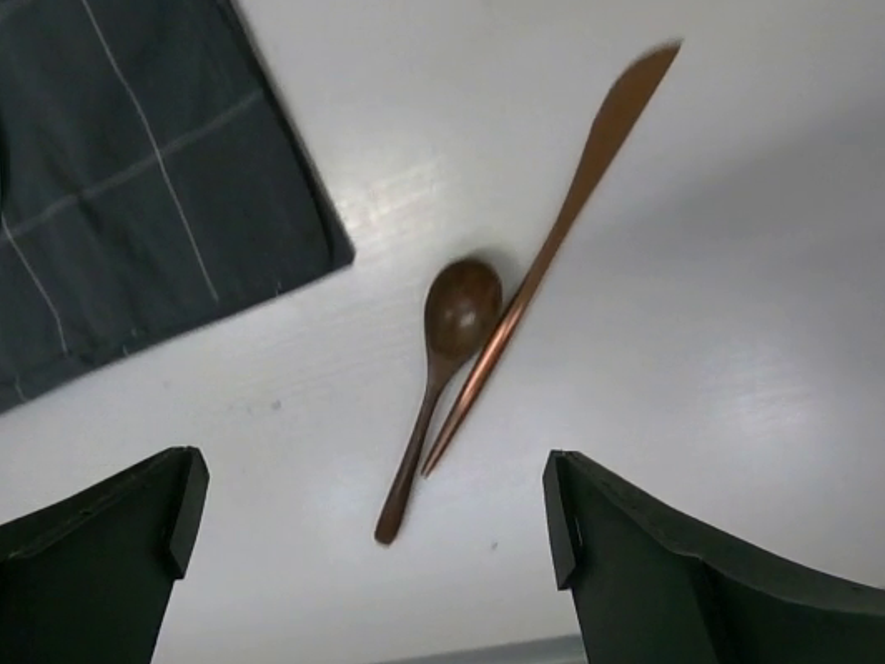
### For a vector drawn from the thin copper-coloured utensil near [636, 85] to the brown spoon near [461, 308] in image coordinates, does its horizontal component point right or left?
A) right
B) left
B)

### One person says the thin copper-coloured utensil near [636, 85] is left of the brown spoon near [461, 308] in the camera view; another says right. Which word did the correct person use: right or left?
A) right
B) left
A)

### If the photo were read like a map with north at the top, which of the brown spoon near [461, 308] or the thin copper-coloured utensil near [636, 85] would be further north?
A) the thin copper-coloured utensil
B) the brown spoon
A)

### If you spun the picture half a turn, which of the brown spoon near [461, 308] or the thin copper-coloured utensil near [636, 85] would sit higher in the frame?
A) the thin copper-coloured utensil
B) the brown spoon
B)

